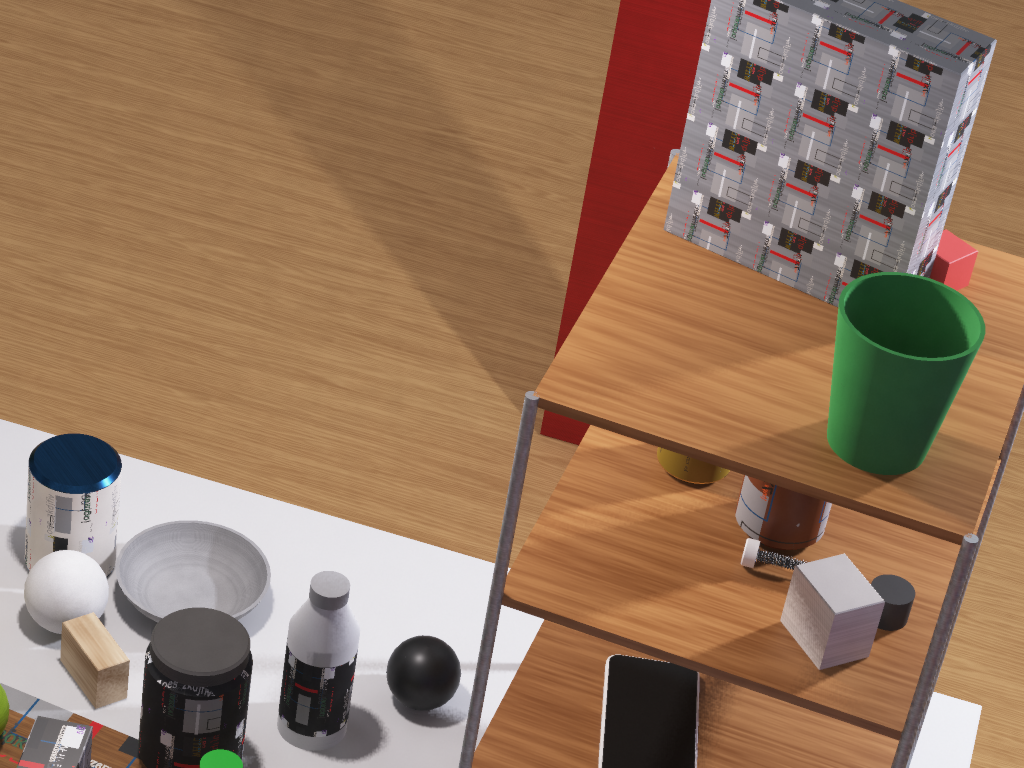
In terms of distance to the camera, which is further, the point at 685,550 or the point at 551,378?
the point at 685,550

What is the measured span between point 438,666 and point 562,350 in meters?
0.485

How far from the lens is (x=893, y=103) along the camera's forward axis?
5.587ft

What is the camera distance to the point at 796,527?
6.019 ft

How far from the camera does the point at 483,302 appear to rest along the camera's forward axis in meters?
3.707

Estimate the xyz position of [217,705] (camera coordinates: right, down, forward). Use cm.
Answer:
(-21.7, 23.7, 201.2)

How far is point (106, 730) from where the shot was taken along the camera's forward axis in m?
2.100

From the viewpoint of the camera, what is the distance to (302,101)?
404.8 cm

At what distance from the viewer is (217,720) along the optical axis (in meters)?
2.022

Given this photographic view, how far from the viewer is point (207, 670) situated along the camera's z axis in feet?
6.547

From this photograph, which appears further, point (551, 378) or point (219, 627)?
point (219, 627)

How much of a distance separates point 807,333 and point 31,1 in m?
2.626

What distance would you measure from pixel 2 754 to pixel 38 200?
5.870ft

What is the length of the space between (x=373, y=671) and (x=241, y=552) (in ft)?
0.513

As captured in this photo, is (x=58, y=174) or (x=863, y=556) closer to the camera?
(x=863, y=556)

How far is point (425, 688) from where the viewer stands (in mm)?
2129

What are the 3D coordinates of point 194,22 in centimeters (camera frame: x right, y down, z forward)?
(-48.8, -55.5, 418.4)
